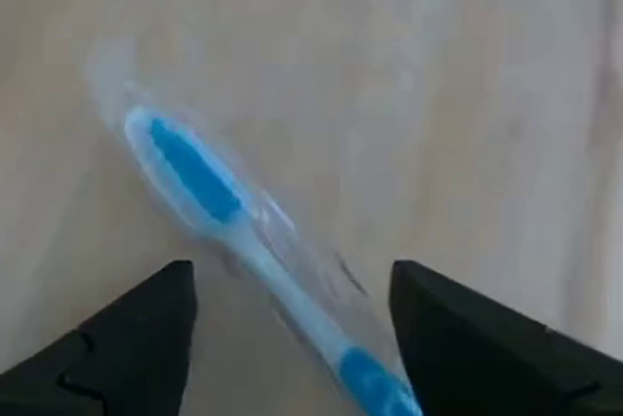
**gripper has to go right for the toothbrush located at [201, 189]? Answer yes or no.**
No.

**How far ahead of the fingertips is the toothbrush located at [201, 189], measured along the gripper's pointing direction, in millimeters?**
6 mm.

